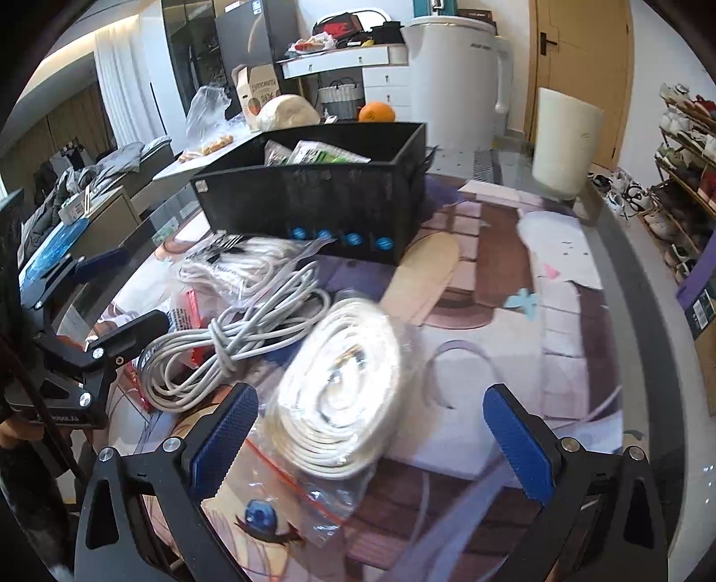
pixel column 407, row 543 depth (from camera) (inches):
3.3
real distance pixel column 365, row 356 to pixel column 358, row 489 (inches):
2.4
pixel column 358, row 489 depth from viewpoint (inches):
4.0
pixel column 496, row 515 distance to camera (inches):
3.4
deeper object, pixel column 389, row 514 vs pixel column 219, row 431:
pixel column 389, row 514
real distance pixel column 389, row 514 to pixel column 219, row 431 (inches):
3.0
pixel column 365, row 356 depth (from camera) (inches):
4.8
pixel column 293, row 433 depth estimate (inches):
4.1
